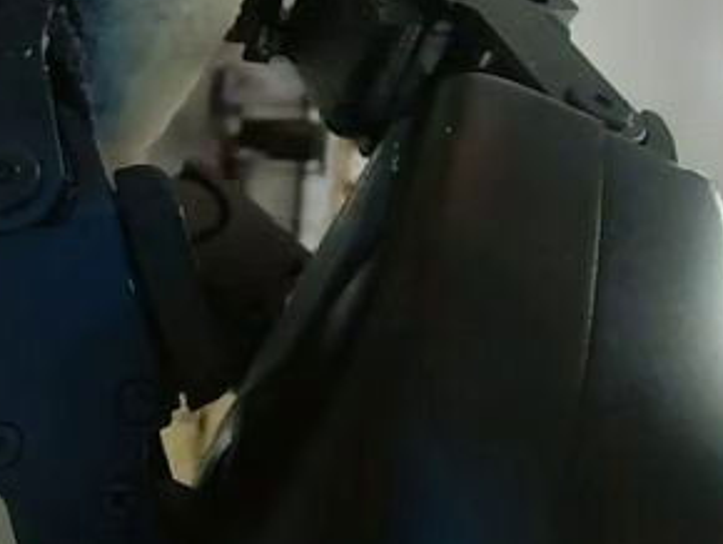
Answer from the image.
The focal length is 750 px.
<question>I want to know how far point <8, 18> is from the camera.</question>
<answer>The camera is 71 mm from point <8, 18>.</answer>
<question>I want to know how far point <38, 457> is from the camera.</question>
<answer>The camera is 68 mm from point <38, 457>.</answer>
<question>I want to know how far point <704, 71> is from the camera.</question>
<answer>The camera is 4485 mm from point <704, 71>.</answer>
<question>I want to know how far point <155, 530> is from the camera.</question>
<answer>The camera is 69 mm from point <155, 530>.</answer>
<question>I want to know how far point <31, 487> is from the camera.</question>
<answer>The camera is 67 mm from point <31, 487>.</answer>
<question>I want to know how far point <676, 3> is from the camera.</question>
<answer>The camera is 4532 mm from point <676, 3>.</answer>
